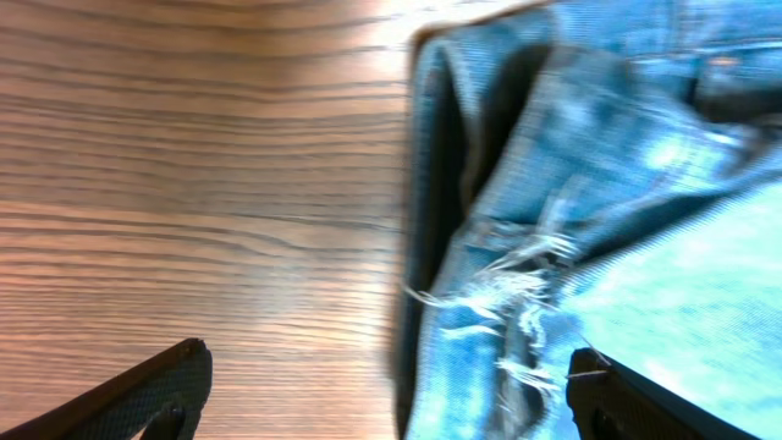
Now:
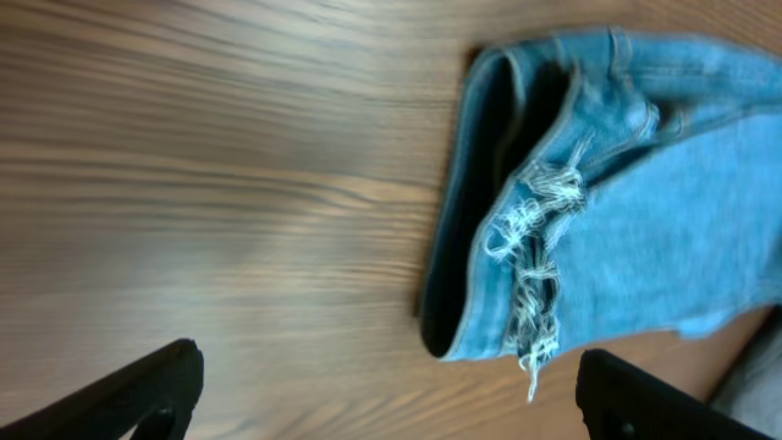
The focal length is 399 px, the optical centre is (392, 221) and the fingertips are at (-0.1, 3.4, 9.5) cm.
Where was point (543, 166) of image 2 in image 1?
[498, 228]
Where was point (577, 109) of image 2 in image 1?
[540, 138]
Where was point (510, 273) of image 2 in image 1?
[491, 356]
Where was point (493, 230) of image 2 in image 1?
[449, 307]
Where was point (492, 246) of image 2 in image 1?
[453, 325]
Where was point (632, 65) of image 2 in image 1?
[730, 30]
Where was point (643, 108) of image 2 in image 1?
[682, 132]
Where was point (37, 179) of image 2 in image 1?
out of view
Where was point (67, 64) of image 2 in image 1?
out of view
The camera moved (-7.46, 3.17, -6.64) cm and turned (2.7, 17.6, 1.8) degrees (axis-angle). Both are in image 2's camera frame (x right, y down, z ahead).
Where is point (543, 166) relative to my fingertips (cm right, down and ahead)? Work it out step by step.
In image 1: (498, 228)
Lens distortion: small
Corrected for the turn = (498, 228) rotated by (-2.7, -17.6, -1.8) degrees = (374, 245)
Disparity in x = 374 - 543 = -169 px
Pixels from centre = 374 - 392 = -18 px
Depth = (focal length * move right - pixels from centre * move ahead) / disparity = (399 * (-7.46) - (-18) * (-6.64)) / (-169) = (-2976.54 - 119.52) / (-169) = -3096.06 / (-169) = 18.3 cm
Right of the camera = (x - centre x) * depth / focal length = (543 - 392) * 18.3 / 399 = 6.9 cm
Down from the camera = (y - centre y) * depth / focal length = (166 - 221) * 18.3 / 399 = -2.5 cm
Offset = (right, down, depth) - fingertips = (6.9, -2.5, 18.3) - (-0.1, 3.4, 9.5) = (7.0, -5.9, 8.8) cm
Between the fingers? no
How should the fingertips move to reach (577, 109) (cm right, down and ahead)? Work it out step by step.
In image 1: (540, 138)
Lens distortion: small
Corrected for the turn = (540, 138) rotated by (-2.7, -17.6, -1.8) degrees = (408, 160)
Disparity in x = 408 - 577 = -169 px
Pixels from centre = 408 - 392 = 16 px
Depth = (focal length * move right - pixels from centre * move ahead) / disparity = (399 * (-7.46) - 16 * (-6.64)) / (-169) = (-2976.54 - (-106.24)) / (-169) = -2870.3 / (-169) = 17.0 cm
Right of the camera = (x - centre x) * depth / focal length = (577 - 392) * 17.0 / 399 = 7.9 cm
Down from the camera = (y - centre y) * depth / focal length = (109 - 221) * 17.0 / 399 = -4.8 cm
Offset = (right, down, depth) - fingertips = (7.9, -4.8, 17.0) - (-0.1, 3.4, 9.5) = (8.0, -8.2, 7.5) cm
Between the fingers? no
